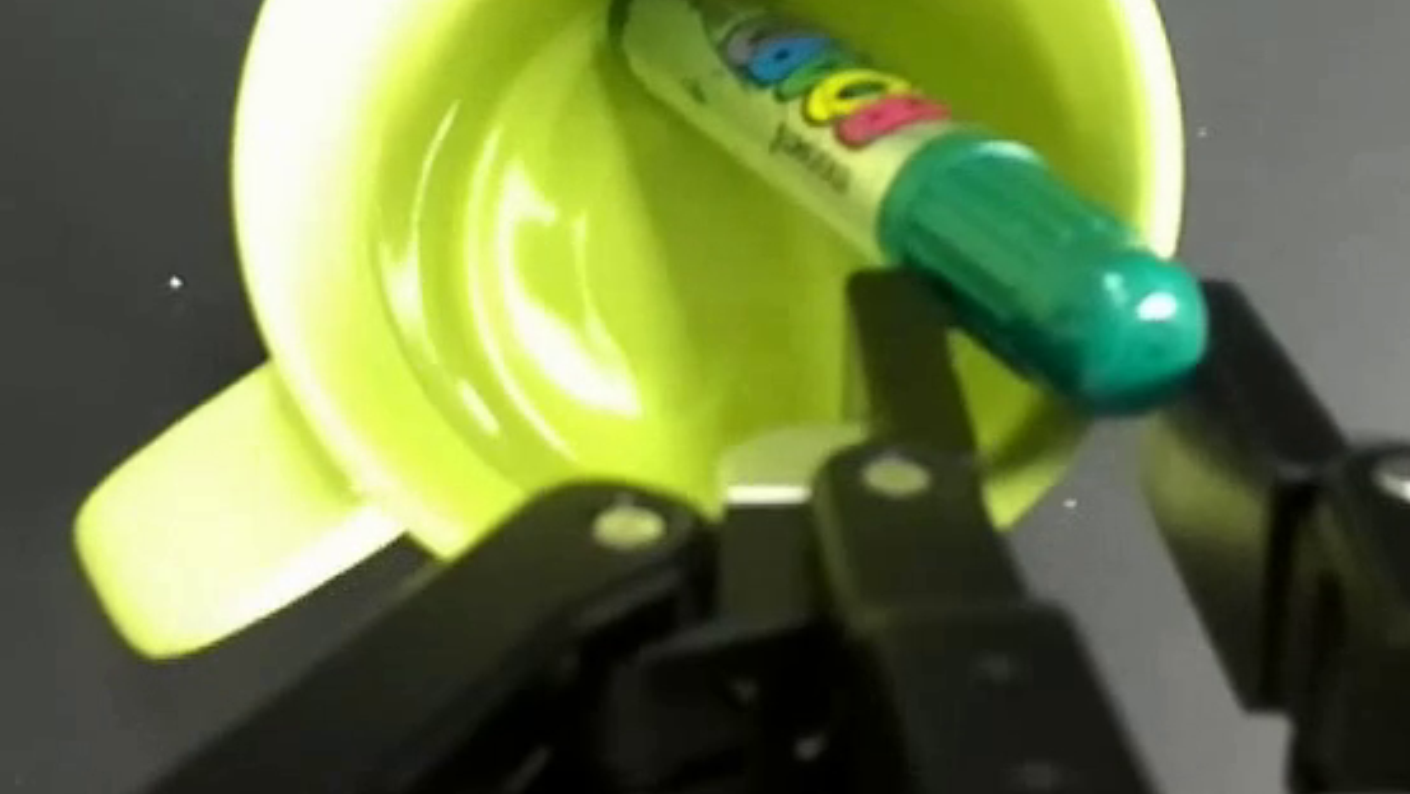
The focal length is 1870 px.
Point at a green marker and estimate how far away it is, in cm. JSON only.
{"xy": [927, 189], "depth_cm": 16.9}
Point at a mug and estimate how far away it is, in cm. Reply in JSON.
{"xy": [543, 291], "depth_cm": 24.0}
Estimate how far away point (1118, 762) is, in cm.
9.3
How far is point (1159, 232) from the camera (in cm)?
18.1
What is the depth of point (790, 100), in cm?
19.5
